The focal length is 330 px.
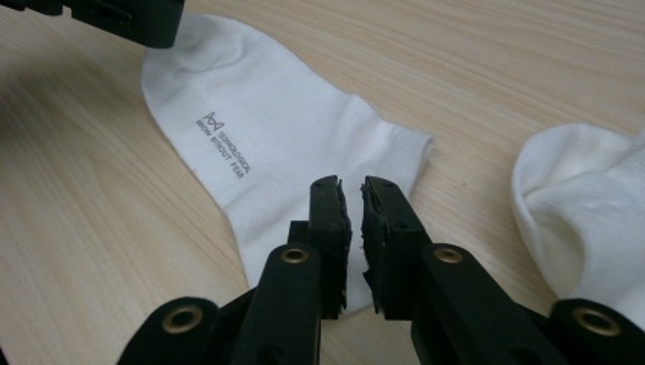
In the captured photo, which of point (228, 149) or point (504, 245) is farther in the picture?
point (228, 149)

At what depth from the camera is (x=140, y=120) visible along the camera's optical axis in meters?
0.177

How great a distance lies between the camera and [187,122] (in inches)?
6.66

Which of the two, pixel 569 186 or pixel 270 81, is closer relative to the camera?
pixel 569 186

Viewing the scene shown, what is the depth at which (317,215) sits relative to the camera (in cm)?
7.6

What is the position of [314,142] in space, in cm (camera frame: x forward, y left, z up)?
(15.0, 0.4, 1.8)

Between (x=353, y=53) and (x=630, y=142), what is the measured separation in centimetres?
12.9

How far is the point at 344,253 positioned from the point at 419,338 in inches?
0.93

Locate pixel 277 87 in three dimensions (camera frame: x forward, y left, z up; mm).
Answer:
(172, 23, 49)

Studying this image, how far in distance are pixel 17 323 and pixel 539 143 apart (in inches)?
8.20

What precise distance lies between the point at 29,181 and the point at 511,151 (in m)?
0.229

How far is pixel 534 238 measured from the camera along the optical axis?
4.21 inches

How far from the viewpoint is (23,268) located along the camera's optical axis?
14.0 cm

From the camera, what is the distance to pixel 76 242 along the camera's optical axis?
0.144 metres

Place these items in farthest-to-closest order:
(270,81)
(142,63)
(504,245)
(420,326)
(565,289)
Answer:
(142,63) > (270,81) > (504,245) > (565,289) > (420,326)

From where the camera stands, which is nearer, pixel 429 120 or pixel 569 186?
pixel 569 186

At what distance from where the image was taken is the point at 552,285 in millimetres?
103

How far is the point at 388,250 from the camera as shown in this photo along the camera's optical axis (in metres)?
0.069

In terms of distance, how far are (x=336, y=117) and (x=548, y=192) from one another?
0.090m

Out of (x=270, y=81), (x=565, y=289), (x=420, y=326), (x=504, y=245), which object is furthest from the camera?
(x=270, y=81)

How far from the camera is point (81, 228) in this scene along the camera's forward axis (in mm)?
147

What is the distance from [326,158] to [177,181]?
0.233ft

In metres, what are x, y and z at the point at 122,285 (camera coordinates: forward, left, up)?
(0.132, 0.080, -0.041)
